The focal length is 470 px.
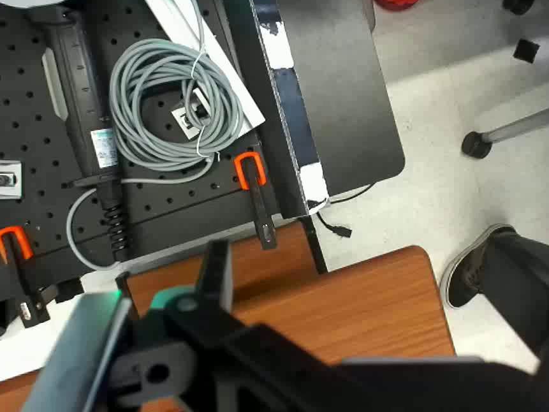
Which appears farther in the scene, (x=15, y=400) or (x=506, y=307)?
(x=15, y=400)

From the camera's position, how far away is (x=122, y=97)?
0.47m

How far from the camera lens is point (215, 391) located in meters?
0.10

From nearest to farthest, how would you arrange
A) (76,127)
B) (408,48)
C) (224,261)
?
(224,261) < (76,127) < (408,48)

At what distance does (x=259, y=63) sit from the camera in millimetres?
491

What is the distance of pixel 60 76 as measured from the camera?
470 millimetres

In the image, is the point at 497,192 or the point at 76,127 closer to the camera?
the point at 76,127

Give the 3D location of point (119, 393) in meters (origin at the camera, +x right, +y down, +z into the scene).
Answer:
(-0.036, 0.044, 0.109)

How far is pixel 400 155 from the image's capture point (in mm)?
535

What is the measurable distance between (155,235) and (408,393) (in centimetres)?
46.2

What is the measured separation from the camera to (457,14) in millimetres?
1234

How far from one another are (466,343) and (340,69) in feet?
3.53

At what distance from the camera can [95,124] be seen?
472 mm

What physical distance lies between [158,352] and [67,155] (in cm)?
44.1

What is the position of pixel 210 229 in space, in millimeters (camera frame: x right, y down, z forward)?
(-72, 27, 527)

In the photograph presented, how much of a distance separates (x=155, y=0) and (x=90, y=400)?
1.520ft

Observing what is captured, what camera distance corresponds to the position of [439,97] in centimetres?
125.4

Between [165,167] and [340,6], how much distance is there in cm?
25.8

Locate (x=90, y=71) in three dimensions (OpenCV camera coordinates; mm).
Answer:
(-183, -134, 469)

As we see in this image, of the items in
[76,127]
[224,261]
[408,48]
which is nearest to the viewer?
[224,261]

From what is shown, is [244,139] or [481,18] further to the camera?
[481,18]

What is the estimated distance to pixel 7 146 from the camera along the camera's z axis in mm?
494

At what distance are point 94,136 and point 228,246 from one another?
1.238 feet
